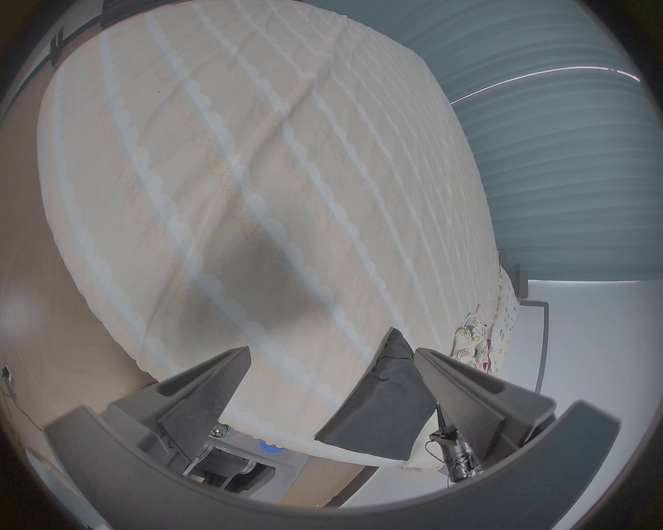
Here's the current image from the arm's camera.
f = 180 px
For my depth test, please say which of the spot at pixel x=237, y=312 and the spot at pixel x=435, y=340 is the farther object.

spot at pixel x=435, y=340

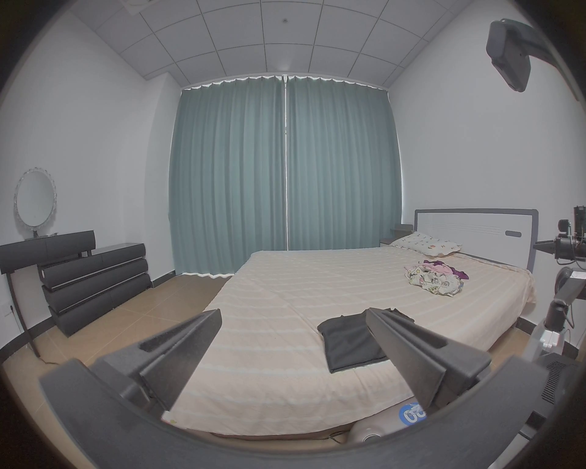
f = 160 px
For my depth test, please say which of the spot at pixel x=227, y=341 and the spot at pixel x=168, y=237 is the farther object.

spot at pixel x=168, y=237

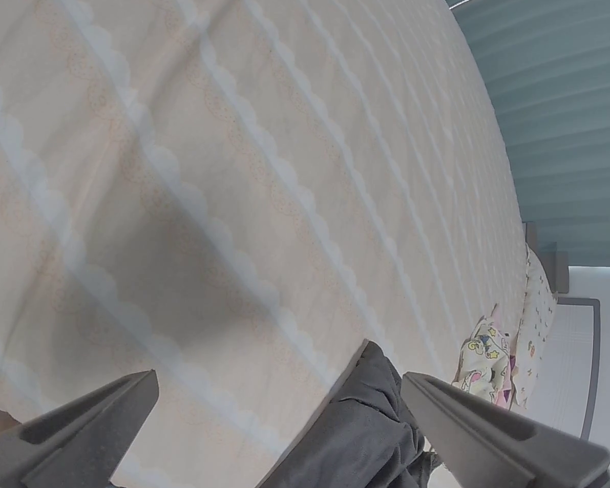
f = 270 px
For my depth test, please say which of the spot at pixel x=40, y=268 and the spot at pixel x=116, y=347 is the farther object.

spot at pixel x=116, y=347

